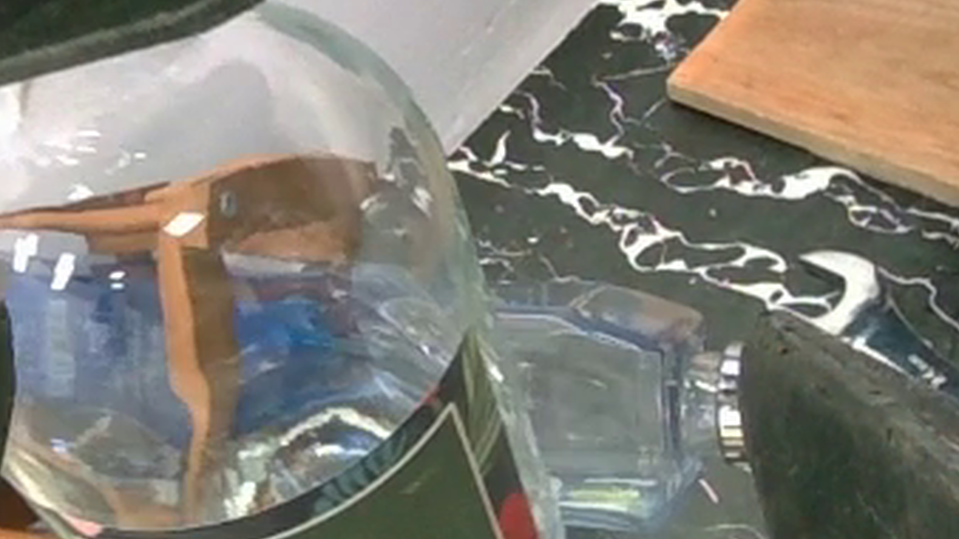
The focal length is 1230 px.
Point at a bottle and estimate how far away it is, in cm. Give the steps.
Position in the image: (628, 387)
Endpoints: (614, 286), (628, 530)
Size in pixels = √((628 - 614)² + (530 - 286)²) = 244 px
True size ≈ 6.8 cm
Distance = focal length · true size / size in pixels = 1230 · 6.8 / 244 = 34.3 cm
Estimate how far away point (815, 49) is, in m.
0.59
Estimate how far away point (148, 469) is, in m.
0.17
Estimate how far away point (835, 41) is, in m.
0.59
